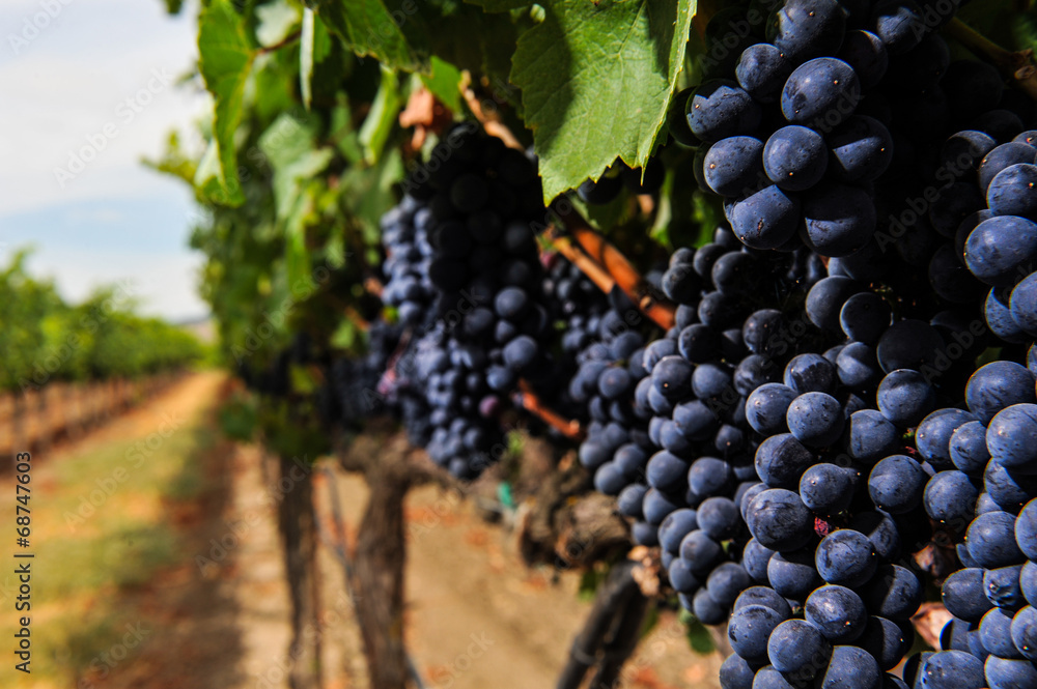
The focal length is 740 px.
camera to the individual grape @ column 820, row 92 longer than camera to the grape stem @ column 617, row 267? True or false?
false

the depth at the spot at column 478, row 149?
26.2 centimetres

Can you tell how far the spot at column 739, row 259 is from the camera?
18.9 centimetres

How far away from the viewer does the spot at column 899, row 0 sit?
15.5 centimetres

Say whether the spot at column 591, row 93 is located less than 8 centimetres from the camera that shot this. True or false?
false

